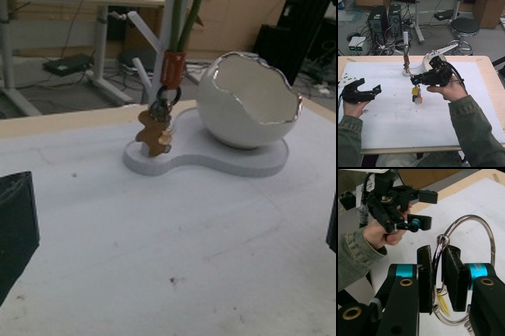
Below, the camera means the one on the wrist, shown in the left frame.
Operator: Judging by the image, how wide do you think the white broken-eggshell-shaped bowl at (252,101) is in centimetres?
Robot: Somewhere near 12.7 cm.
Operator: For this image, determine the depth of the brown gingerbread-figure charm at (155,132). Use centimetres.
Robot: The brown gingerbread-figure charm at (155,132) sits about 33.5 cm away.
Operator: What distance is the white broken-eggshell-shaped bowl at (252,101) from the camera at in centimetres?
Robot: I'd say 44.5 cm.
